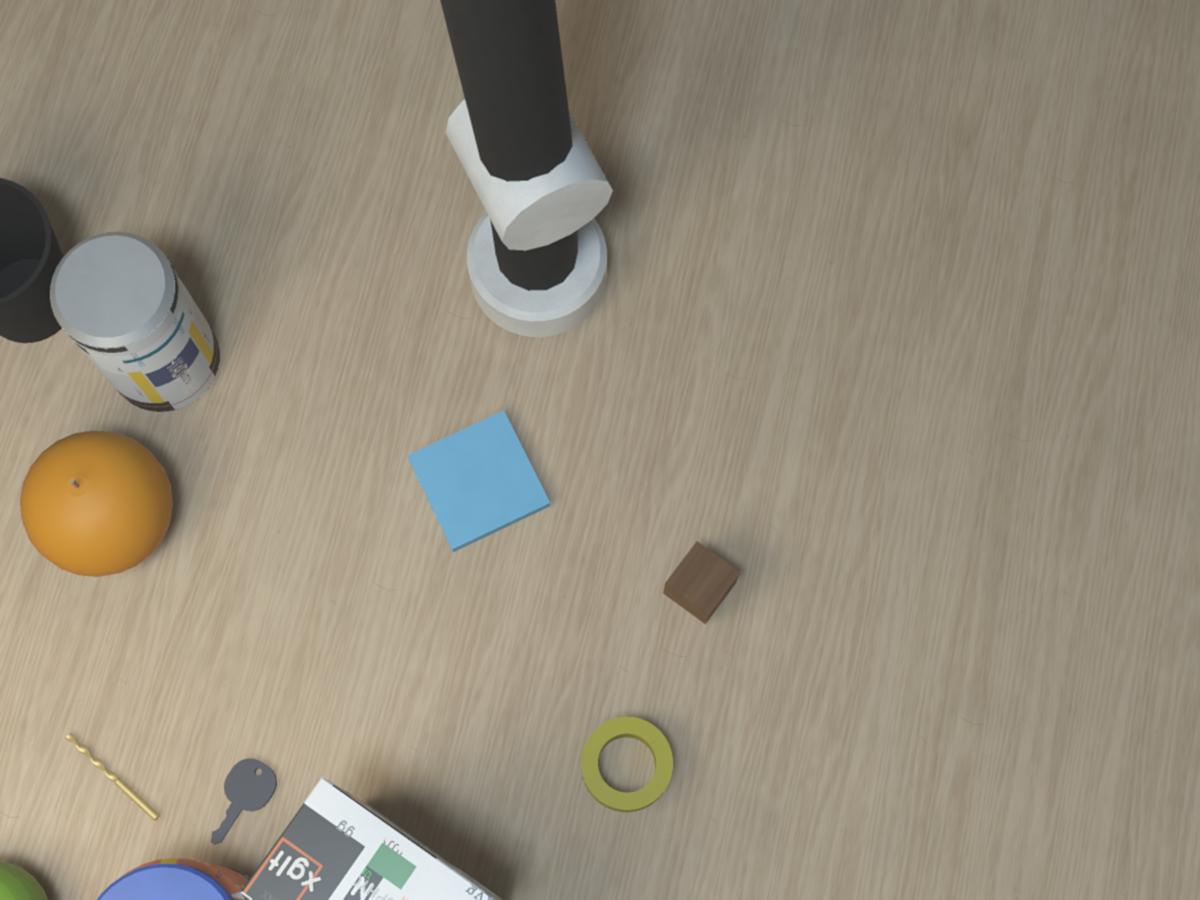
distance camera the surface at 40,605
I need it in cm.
Depth: 97.4 cm.
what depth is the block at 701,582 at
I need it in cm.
Depth: 94.8 cm.
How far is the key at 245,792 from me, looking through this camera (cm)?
Looks like 94.1 cm.
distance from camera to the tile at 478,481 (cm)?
The camera is 98.6 cm from the tile at 478,481.
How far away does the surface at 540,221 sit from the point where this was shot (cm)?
Looks like 86.8 cm.
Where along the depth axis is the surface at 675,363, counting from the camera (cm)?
That's 101.5 cm.
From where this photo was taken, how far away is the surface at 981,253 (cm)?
Roughly 103.5 cm from the viewpoint.
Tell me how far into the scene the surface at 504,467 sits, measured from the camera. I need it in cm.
The camera is 98.9 cm from the surface at 504,467.
